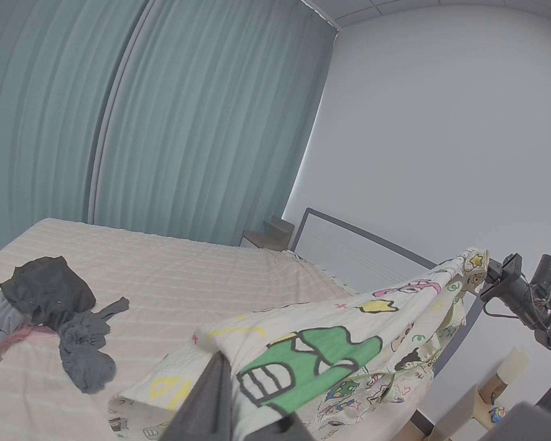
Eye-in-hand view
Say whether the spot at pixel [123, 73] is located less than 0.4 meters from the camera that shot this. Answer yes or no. no
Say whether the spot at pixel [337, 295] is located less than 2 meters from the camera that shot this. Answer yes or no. yes
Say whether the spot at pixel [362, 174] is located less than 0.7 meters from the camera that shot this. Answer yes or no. no
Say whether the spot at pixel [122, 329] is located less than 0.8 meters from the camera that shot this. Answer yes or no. yes
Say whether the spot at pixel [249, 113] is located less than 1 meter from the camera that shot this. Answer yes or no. no
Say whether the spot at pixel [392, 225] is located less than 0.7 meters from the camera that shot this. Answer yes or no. no
